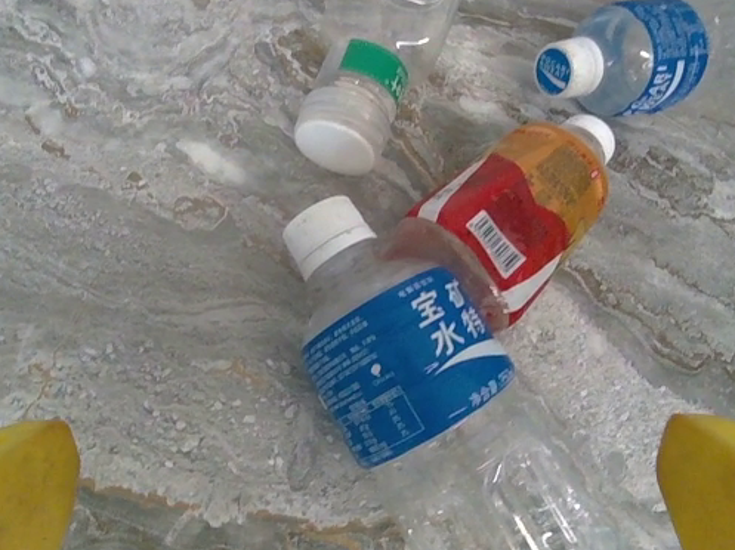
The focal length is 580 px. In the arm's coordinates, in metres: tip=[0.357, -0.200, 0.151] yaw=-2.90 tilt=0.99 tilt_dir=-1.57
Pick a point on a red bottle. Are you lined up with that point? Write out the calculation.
Red bottle: pixel (519, 210)
Where the gripper would land if lowered straight down: (237, 505)
Gap right in the image ≈ 0.087 m
Gap up in the image ≈ 0.100 m
Image right, in the arm's axes = (cos(yaw), sin(yaw)) = (cos(-2.90), sin(-2.90)) = (-0.971, -0.239)
Image up, in the arm's axes = (-sin(yaw), cos(yaw)) = (0.239, -0.971)
Move = gap right × image right + gap up × image up = 0.087 × (-0.971, -0.239) + 0.100 × (0.239, -0.971) = (-0.061, -0.118) m
New position = tip + move = (0.357, -0.200) + (-0.061, -0.118) = (0.296, -0.318) m
Distance to move = √((-0.061)² + (-0.118)²) = 0.133 m
Lined up (within 0.02 m)? 0.133 ≥ 0.02, so no
